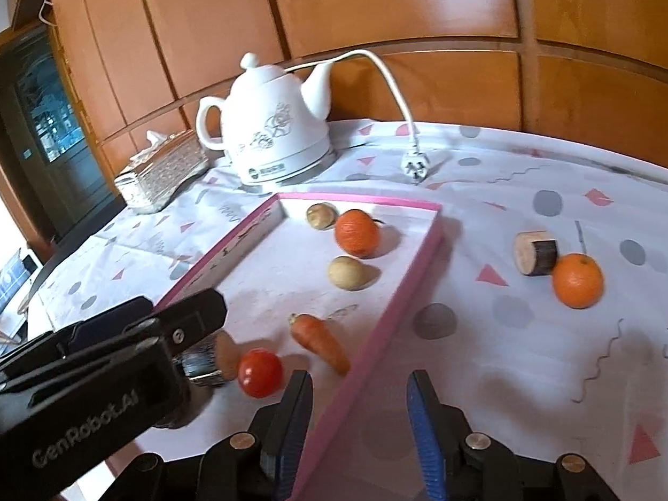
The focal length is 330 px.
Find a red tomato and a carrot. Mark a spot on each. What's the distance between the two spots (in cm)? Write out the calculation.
Red tomato: at (260, 367), depth ≈ 18.4 cm
Carrot: at (311, 333), depth ≈ 20.3 cm
Difference in the image plane ≈ 3.4 cm
Depth difference = 20.3 − 18.4 = 1.9 cm
Distance = √(difference in the image plane² + depth difference²) = √(3.4² + 1.9²) = 3.9 cm
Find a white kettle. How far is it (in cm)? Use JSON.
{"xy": [272, 116], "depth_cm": 36.2}
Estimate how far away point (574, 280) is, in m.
0.191
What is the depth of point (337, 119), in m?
0.502
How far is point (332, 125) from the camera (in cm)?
49.1
